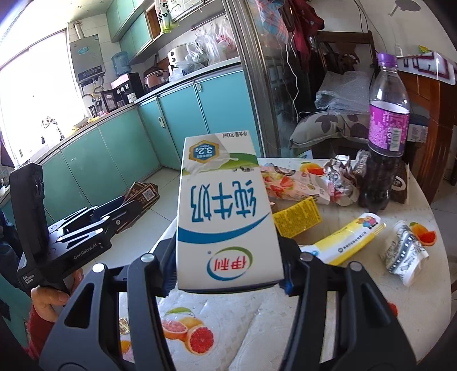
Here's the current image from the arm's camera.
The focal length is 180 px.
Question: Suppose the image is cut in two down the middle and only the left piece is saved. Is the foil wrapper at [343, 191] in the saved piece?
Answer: no

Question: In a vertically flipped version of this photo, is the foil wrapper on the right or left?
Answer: right

